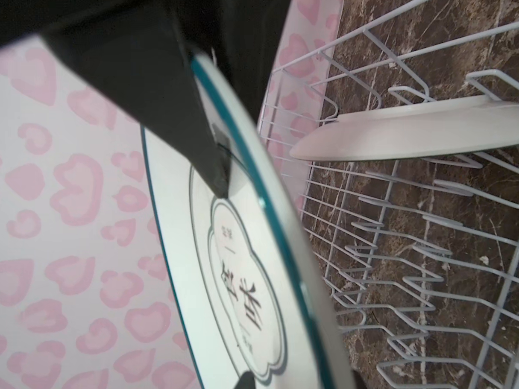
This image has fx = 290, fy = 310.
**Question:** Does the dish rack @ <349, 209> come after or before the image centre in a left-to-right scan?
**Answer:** after

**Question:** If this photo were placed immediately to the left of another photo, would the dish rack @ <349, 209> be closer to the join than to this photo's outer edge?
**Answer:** yes

